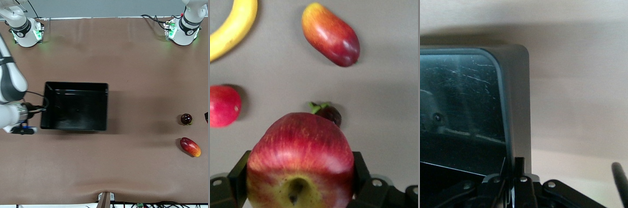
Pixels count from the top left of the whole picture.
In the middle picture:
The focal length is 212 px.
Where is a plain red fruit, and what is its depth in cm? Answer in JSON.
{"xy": [217, 105], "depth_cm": 35.6}
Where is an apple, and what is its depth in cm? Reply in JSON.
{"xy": [299, 163], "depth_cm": 11.5}
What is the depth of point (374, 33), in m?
0.383
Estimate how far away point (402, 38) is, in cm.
38.3
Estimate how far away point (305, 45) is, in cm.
39.2
